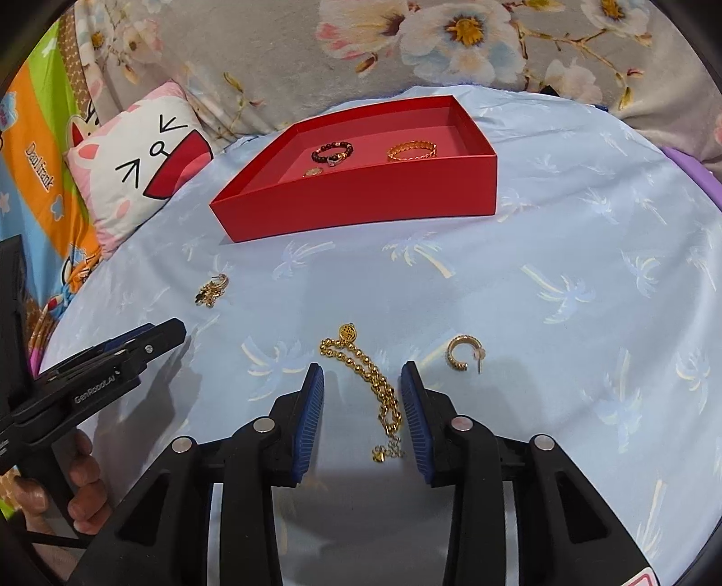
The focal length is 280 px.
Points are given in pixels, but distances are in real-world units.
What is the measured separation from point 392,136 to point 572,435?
381 mm

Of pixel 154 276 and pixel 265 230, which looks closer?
pixel 265 230

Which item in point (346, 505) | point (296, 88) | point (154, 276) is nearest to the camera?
point (346, 505)

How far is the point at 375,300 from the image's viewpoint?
0.16 metres

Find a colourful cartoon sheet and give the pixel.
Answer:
(41,180)

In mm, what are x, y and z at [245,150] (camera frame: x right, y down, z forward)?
(-231, -300, 456)

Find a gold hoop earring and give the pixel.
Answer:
(463, 354)

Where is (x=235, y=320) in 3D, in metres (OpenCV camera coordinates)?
(-0.089, 0.012, 0.182)

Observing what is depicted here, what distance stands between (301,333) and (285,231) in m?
0.11

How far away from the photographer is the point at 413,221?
8.01 inches

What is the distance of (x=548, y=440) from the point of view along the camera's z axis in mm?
64

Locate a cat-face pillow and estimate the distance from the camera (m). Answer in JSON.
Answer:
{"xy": [145, 176], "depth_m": 0.405}

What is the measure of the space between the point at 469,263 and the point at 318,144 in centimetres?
33.8

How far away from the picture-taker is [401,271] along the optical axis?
0.17 m

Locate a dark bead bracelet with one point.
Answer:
(333, 151)

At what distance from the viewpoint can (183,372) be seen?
162 mm

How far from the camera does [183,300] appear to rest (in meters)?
0.21

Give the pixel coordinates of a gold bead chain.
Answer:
(368, 383)

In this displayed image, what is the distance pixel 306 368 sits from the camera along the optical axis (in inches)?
5.67

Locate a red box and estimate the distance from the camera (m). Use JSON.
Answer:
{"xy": [361, 205], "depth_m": 0.202}

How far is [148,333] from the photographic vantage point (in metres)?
0.14

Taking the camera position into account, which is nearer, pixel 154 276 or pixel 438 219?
pixel 438 219

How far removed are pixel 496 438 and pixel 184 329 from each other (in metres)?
0.19
